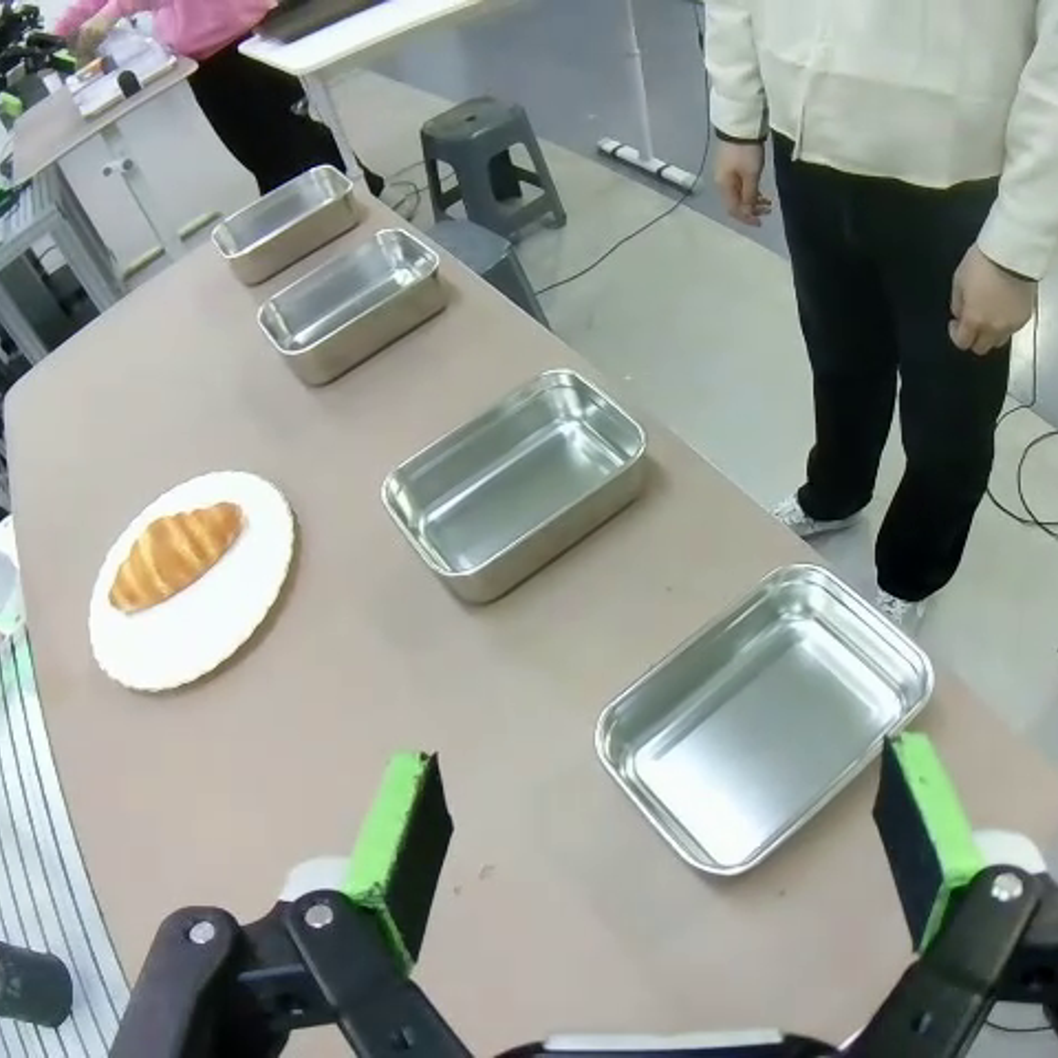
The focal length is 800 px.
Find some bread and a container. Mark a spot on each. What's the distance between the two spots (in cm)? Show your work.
Bread: pixel (181, 545), depth ≈ 62.2 cm
Container: pixel (779, 704), depth ≈ 49.9 cm
Difference across the image ≈ 49.5 cm
Depth difference = 62.2 − 49.9 = 12.3 cm
Total distance = √(difference across the image² + depth difference²) = √(49.5² + 12.3²) = 51.0 cm
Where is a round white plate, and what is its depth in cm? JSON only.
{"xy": [157, 649], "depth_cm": 58.6}
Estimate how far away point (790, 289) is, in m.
2.118
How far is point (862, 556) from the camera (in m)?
1.601
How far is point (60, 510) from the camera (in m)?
0.726
